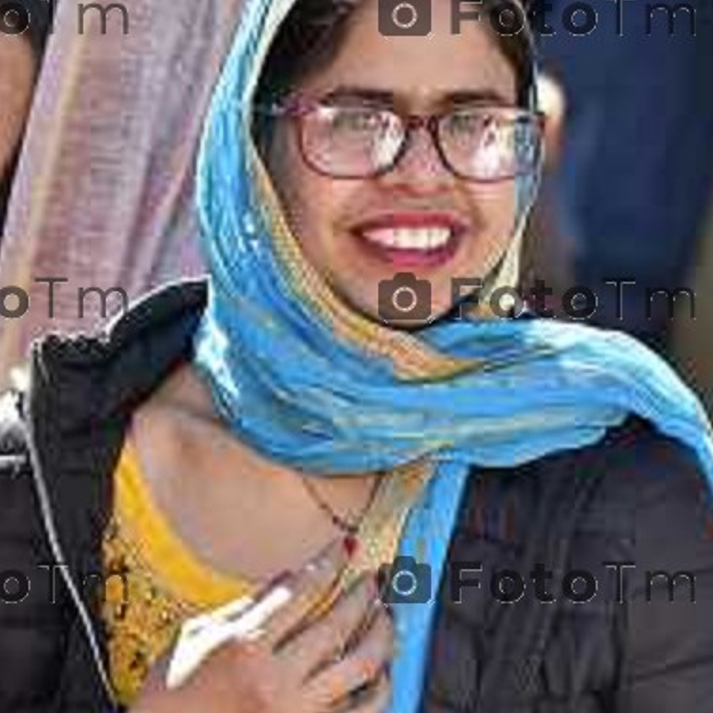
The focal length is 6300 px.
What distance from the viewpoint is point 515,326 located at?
4.85 meters

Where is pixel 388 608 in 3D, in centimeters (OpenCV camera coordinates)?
(2, 18, 461)

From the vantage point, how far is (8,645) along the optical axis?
187 inches

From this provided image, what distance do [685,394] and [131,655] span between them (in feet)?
1.52

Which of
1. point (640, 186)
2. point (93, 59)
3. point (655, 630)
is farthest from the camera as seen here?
point (640, 186)

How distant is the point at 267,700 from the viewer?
176 inches

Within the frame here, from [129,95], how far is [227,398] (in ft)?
3.71

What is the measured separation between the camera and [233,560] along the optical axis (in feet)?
15.7

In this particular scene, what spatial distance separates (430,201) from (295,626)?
0.39 m

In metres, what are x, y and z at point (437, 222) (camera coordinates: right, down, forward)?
(0.06, -0.10, 4.73)

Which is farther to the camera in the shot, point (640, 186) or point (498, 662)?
point (640, 186)

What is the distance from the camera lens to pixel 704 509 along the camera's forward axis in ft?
15.1

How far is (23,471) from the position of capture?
479cm

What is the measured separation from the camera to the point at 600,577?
4570 millimetres

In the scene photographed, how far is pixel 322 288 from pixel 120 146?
1.18 meters

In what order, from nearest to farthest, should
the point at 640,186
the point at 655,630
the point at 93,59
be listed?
the point at 655,630 → the point at 93,59 → the point at 640,186

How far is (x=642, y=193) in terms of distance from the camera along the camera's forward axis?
13628 millimetres

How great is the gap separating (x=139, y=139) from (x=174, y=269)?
0.13m

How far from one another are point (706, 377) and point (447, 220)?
37.0 ft

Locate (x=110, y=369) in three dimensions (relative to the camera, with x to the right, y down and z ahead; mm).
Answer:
(-190, 10, 4871)

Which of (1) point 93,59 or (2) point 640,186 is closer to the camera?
(1) point 93,59

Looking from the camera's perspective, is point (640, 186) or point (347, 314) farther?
point (640, 186)

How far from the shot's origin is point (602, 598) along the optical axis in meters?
4.57
